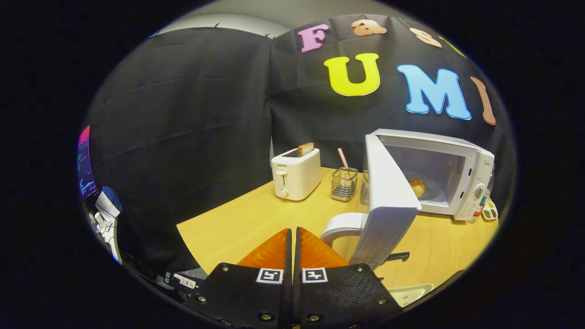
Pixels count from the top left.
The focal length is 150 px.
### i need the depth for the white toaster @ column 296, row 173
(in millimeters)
Roughly 465 millimeters.

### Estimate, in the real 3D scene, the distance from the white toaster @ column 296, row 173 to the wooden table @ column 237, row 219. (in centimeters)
approx 24.9 centimeters

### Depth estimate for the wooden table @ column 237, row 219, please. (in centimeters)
Around 41.9 centimeters.

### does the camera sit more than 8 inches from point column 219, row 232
yes

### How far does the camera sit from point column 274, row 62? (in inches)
I'd estimate 30.8 inches.

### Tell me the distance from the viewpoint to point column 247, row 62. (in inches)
I'd say 26.5 inches.

